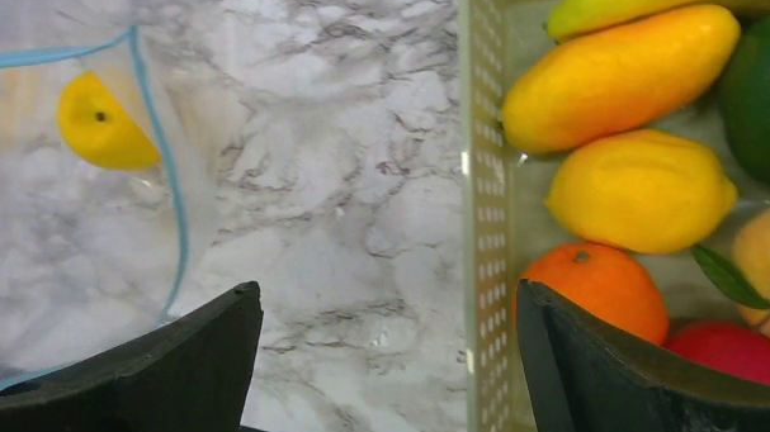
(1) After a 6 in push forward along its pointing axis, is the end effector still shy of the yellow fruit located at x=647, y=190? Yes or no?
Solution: No.
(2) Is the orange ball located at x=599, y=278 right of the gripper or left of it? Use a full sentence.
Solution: To grasp the orange ball located at x=599, y=278, the jaws have to slide right.
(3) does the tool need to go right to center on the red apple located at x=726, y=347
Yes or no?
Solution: Yes.
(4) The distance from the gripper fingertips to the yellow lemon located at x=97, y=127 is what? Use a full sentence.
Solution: The yellow lemon located at x=97, y=127 is located 30.6 cm from the end effector's fingertips.
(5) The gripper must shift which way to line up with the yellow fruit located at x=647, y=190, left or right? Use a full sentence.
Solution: For alignment with the yellow fruit located at x=647, y=190, the direction of travel is right.
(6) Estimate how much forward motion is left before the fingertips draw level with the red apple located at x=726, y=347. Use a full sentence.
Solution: Along the tool axis, the red apple located at x=726, y=347 sits beyond the tool tip by 2.3 cm.
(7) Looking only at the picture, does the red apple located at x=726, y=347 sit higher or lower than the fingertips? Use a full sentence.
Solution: The red apple located at x=726, y=347 is lower in the picture.
